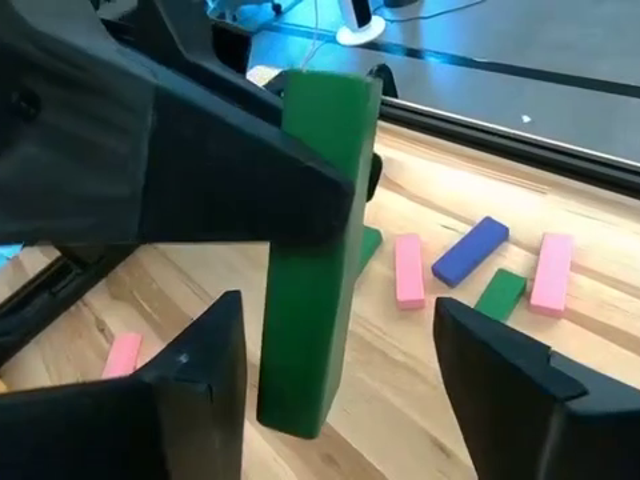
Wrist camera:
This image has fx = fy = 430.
1. Give the depth of the spot at pixel 188,235 relative to the camera. Round it.
Approximately 8 centimetres
2. What is the distance between the spot at pixel 18,307 and the spot at pixel 635,215, measured point to point? Round it.
Approximately 68 centimetres
3. The spot at pixel 188,235 to the spot at pixel 608,371, how far? Round it.
Approximately 33 centimetres
4. Along the viewing direction, how far away is the spot at pixel 112,56? Round it.
Approximately 7 centimetres
5. Give the depth of the spot at pixel 371,427 relative to the camera. Round it.
Approximately 33 centimetres
